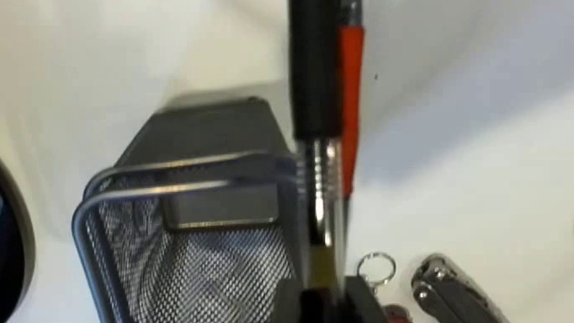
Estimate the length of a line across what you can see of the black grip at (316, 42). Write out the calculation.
Physical size ~ 1.1 cm
Endpoints: (290, 44), (339, 42)
Size in the image = sqrt((339 - 290)**2 + (44 - 42)**2) = 49 px
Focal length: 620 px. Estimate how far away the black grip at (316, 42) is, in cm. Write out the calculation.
Distance from the camera = focal length * physical size / size in the image = 620 * 1.1 / 49 = 13.9 cm
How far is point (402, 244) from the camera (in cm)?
40.0
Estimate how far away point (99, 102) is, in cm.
36.0
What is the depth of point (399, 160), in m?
0.37
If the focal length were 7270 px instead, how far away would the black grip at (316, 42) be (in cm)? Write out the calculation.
Distance from the camera = focal length * physical size / size in the image = 7270 * 1.1 / 49 = 163.2 cm
